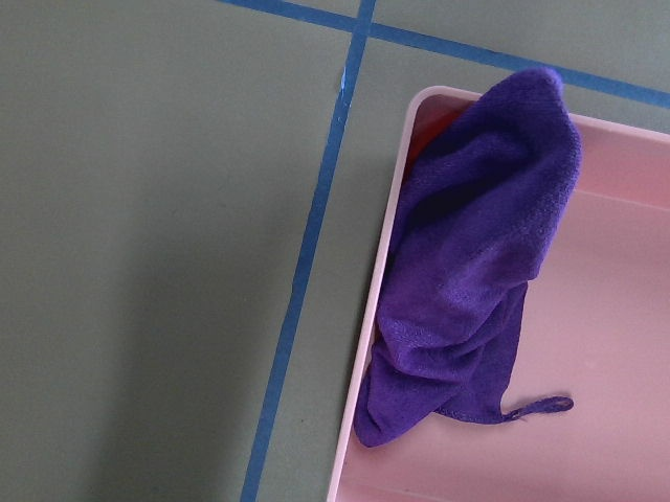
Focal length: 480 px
Do you see a purple cloth anywhere? Answer: Yes
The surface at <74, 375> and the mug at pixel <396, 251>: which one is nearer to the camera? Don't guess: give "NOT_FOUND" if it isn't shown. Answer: NOT_FOUND
The surface at <239, 146> — depth? Answer: Roughly 33.1 cm
